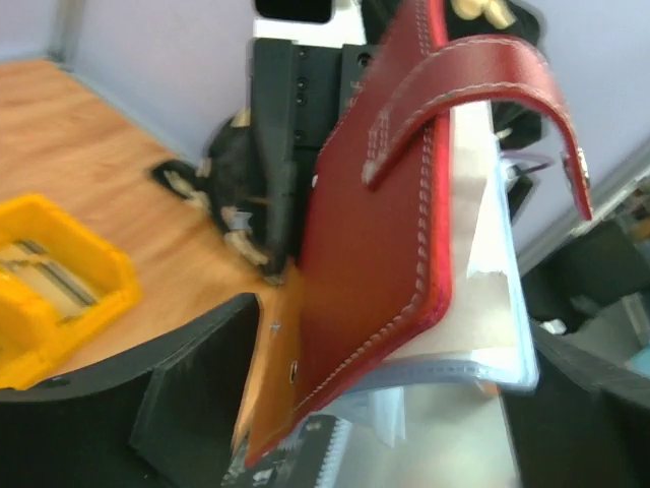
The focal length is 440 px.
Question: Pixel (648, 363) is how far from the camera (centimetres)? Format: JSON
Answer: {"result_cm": 337.4}

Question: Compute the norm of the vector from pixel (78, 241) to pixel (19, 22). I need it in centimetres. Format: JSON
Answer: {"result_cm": 53.0}

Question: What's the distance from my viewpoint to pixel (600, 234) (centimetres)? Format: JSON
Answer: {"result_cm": 241.3}

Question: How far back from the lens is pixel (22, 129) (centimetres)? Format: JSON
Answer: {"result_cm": 76.3}

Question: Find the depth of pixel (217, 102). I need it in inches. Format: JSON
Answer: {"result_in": 36.2}

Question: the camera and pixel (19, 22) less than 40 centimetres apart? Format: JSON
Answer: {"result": false}

